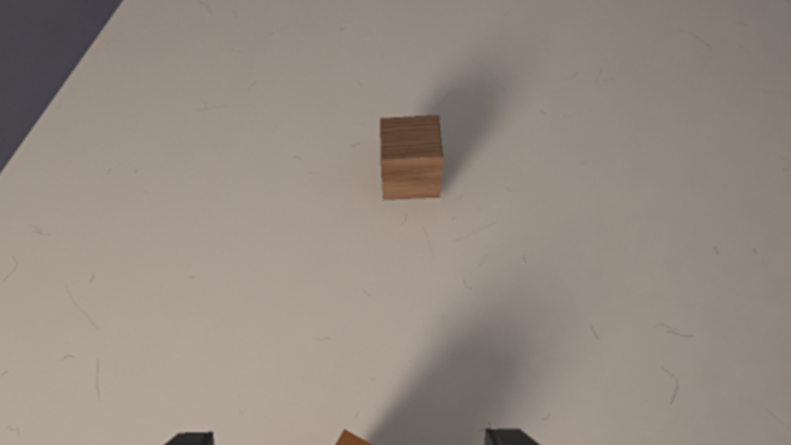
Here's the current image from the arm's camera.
Euclidean distance to the block near 410,156 from fingertips: 20.4 cm
Euclidean distance to the surface at 744,373 from fingertips: 22.3 cm
Euclidean distance to the surface at 305,292 from fingertips: 18.2 cm
Euclidean distance to the surface at 381,29 from fingertips: 35.6 cm
